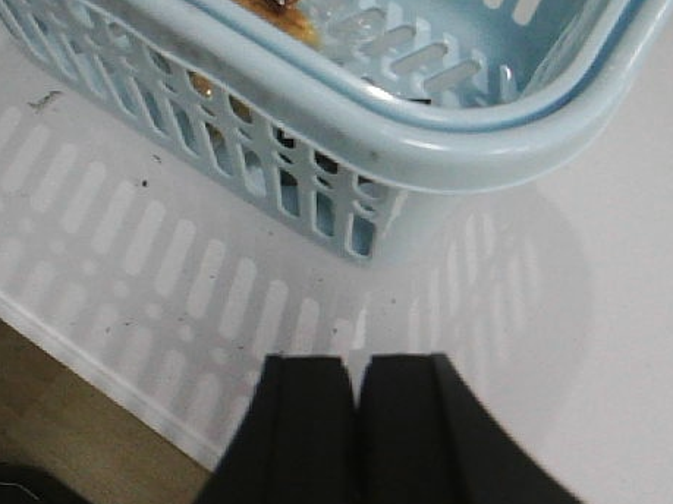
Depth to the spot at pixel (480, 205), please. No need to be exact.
Around 39 cm.
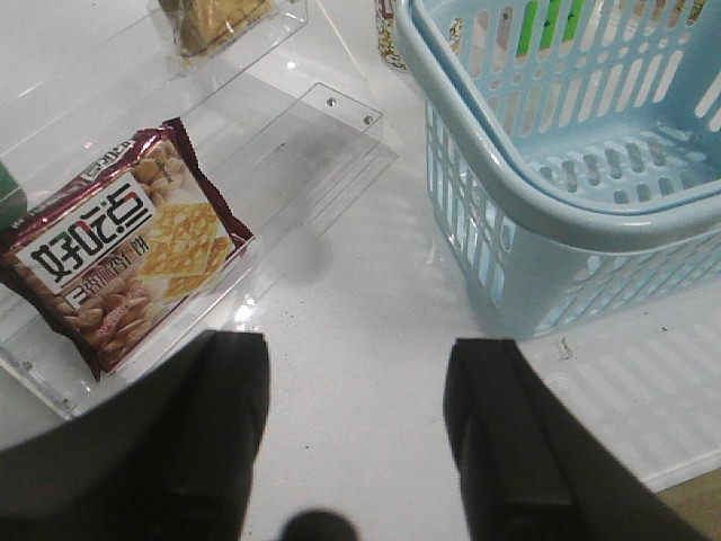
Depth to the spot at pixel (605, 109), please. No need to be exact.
Around 50 cm.
